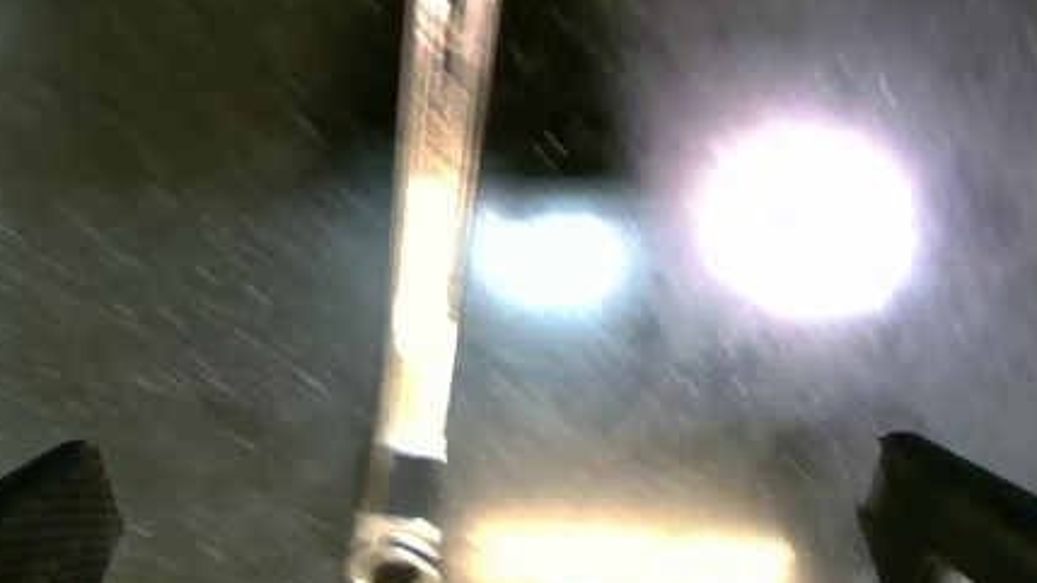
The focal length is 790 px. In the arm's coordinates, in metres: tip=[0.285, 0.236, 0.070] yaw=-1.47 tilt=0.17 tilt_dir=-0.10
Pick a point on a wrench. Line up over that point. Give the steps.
Wrench: at (433, 199)
Going straight down, the gripper lands at: (480, 288)
Error right in the image ≈ -0.009 m
Error up in the image ≈ 0.018 m
Image right, in the arm's axes = (cos(yaw), sin(yaw)) = (cos(-1.47), sin(-1.47)) = (0.101, -0.995)
Image up, in the arm's axes = (-sin(yaw), cos(yaw)) = (0.995, 0.101)
Move = error right * image right + error up * image up = -0.009 * (0.101, -0.995) + 0.018 * (0.995, 0.101) = (0.017, 0.011) m
Goal = tip + move = (0.285, 0.236) + (0.017, 0.011) = (0.302, 0.247) m
Distance to move = sqrt(0.017^2 + 0.011^2) = 0.02025 m
Lined up already (within 0.02 m)? 0.02025 >= 0.02, so no
